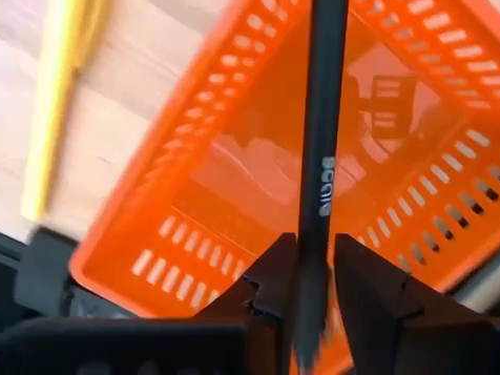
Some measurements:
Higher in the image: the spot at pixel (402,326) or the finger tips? the finger tips
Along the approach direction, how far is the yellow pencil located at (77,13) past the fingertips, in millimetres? 54
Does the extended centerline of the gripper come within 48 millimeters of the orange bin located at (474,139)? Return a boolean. false
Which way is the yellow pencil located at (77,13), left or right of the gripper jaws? left
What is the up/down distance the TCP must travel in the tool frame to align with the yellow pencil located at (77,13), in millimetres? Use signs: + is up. 74
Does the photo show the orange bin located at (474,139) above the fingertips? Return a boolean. true
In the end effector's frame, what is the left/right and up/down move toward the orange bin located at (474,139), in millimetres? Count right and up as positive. 66, 25
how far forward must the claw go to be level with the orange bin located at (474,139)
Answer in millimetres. 43
